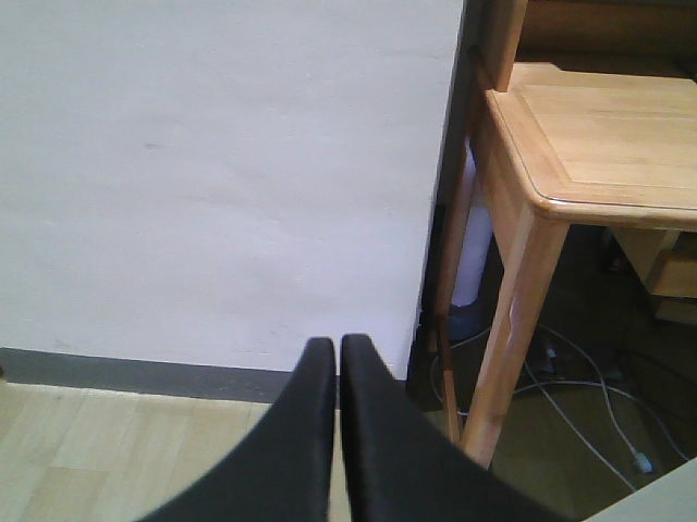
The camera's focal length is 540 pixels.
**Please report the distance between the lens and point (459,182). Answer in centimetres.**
108.9

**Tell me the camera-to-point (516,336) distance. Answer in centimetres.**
66.6

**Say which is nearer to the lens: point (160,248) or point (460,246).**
point (160,248)

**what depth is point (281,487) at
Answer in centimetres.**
6.5

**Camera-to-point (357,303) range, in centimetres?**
102.8

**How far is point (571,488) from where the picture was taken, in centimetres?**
108.3

